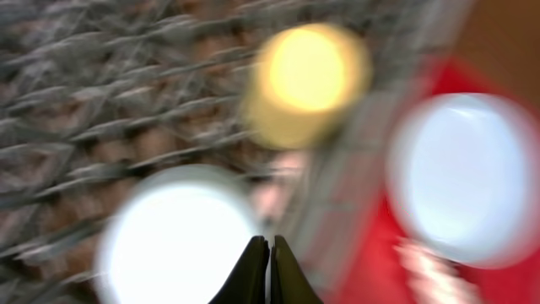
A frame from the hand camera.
Prompt: Judging by depth only, is the surface at column 467, row 256 nearer to the viewer than the surface at column 61, row 24?
Response: No.

Prompt: Of the surface at column 528, row 190 and the surface at column 315, row 218, is the latter farther from the camera?
Response: No.

Prompt: Can you see whether the surface at column 56, row 135 or the surface at column 456, row 239 is farther from the camera?
Response: surface at column 456, row 239

